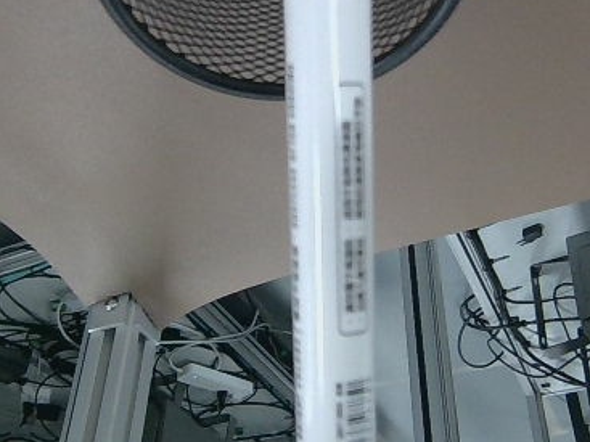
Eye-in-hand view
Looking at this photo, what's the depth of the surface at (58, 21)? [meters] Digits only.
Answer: 0.313
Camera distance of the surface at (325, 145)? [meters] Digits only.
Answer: 0.111
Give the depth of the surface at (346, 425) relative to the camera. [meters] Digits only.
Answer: 0.118
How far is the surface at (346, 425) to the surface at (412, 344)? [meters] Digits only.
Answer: 1.022
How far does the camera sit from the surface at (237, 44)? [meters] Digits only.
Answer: 0.214
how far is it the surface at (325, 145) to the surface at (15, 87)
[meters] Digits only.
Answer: 0.271
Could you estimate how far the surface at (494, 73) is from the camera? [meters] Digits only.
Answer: 0.332
